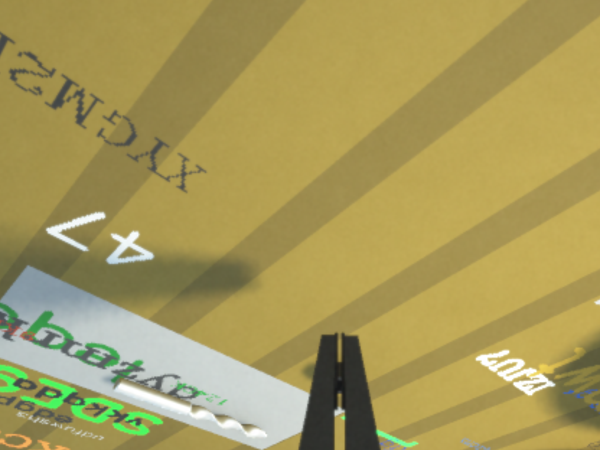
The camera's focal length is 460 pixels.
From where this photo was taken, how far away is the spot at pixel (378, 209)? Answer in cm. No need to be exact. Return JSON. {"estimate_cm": 13}
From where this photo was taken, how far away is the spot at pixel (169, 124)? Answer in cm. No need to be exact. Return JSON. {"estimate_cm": 11}
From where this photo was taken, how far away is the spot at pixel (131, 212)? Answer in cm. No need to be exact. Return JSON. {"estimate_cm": 13}
